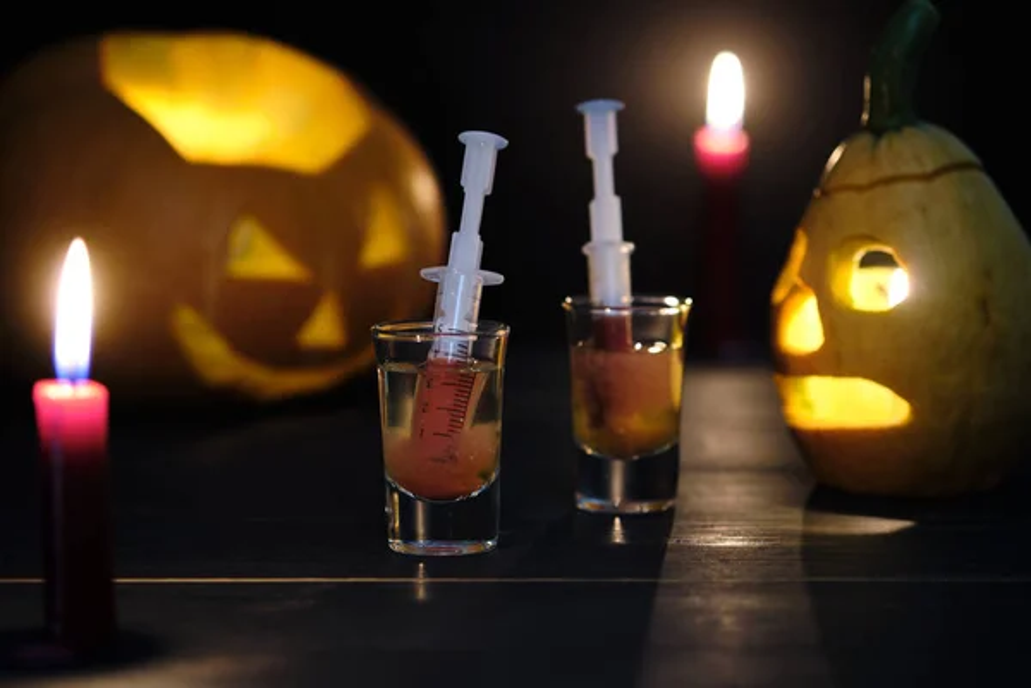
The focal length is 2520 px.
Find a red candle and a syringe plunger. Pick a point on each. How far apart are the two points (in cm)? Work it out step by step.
Red candle: pixel (74, 473), depth ≈ 64.9 cm
Syringe plunger: pixel (466, 245), depth ≈ 78.1 cm
Gap across the image ≈ 11.7 cm
Depth gap = 78.1 - 64.9 = 13.2 cm
Distance = √(gap across the image² + depth gap²) = √(11.7² + 13.2²) = 17.6 cm
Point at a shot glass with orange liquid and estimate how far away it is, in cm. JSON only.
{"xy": [440, 436], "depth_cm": 76.2}
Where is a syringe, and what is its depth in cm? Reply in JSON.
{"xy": [457, 313], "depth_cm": 77.8}
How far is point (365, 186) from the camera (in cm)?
110.9
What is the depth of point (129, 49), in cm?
111.0
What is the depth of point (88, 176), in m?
1.060
